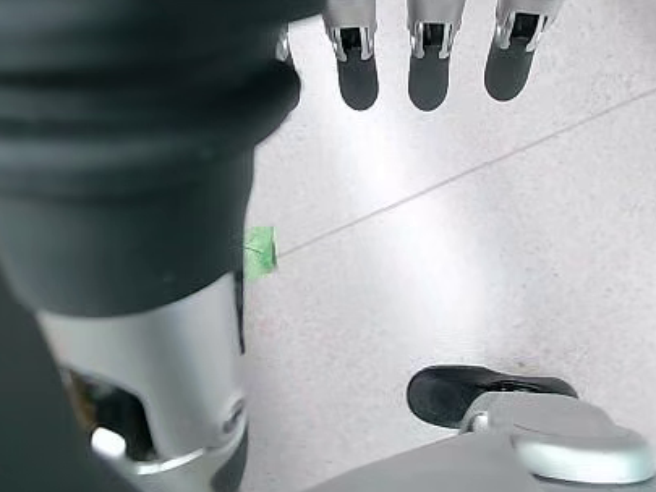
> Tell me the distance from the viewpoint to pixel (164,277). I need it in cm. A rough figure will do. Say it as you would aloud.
seven centimetres
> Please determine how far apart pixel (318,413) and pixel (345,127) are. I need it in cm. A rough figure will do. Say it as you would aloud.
thirty-eight centimetres
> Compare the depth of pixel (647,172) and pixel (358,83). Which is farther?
pixel (647,172)
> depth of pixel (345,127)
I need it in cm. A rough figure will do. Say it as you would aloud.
sixty-nine centimetres
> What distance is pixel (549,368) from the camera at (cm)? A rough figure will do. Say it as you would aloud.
fifty-eight centimetres
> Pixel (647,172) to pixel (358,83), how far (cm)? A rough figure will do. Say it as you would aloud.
fifty-two centimetres
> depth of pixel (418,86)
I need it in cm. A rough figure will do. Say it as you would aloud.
nineteen centimetres
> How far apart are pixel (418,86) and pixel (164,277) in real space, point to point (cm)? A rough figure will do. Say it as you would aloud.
fifteen centimetres
